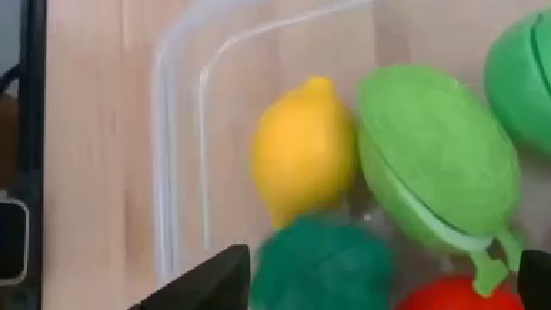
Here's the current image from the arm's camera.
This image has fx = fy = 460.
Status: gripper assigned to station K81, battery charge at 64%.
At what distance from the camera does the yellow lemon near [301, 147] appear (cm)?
approximately 16cm

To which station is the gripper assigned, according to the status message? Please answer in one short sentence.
The gripper is assigned to station K81.

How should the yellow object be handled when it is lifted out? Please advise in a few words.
Grip gently around its middle

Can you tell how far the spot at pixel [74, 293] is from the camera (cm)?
approximately 25cm

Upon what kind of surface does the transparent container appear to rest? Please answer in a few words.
A light wooden surface

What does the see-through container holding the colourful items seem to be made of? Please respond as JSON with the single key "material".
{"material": "plastic"}

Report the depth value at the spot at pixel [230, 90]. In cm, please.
approximately 23cm

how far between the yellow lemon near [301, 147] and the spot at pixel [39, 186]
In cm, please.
approximately 18cm

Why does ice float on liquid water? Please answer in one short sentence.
Ice floats because it is less dense than liquid water.

